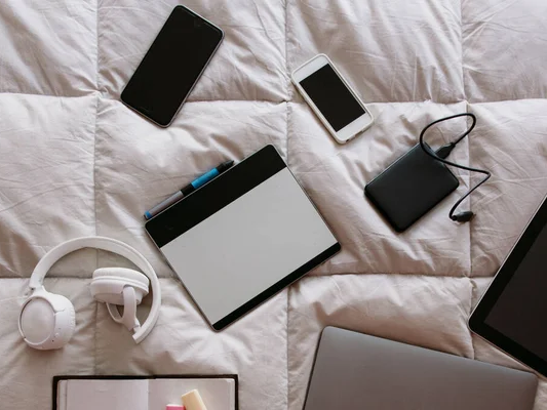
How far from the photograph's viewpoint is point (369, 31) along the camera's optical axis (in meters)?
0.92

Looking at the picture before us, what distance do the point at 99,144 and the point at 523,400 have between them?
0.73 m

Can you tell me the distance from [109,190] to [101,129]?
9 cm

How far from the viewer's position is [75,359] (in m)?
0.82

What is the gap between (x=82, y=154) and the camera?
2.85 ft

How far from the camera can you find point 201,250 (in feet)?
2.83

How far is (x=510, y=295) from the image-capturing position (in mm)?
858

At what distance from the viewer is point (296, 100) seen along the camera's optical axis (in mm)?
906

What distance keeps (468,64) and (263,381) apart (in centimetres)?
58

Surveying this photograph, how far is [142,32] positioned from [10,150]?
26cm

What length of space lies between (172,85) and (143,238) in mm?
238

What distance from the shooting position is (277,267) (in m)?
0.86

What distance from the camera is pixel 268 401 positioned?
831 millimetres

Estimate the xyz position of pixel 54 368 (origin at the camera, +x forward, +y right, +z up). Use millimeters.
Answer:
(812, -303, -227)

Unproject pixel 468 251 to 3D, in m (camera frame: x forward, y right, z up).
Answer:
(0.88, 0.29, -0.07)

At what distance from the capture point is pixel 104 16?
91cm

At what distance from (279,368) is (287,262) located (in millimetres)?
152

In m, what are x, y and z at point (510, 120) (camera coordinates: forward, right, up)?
(0.89, 0.36, 0.13)
